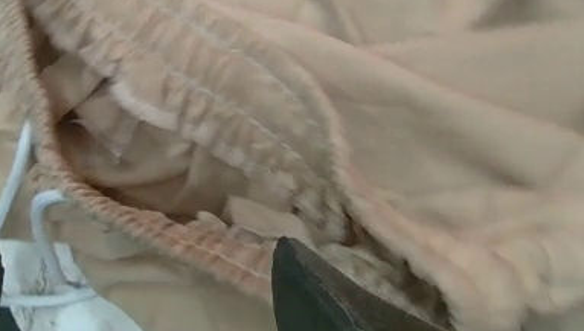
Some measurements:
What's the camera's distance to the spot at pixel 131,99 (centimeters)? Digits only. 25.0
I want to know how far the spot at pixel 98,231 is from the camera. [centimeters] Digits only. 24.6
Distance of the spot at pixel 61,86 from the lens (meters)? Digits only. 0.264
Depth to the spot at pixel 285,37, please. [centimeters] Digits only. 24.0
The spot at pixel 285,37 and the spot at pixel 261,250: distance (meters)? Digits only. 0.081
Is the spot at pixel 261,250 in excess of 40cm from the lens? no
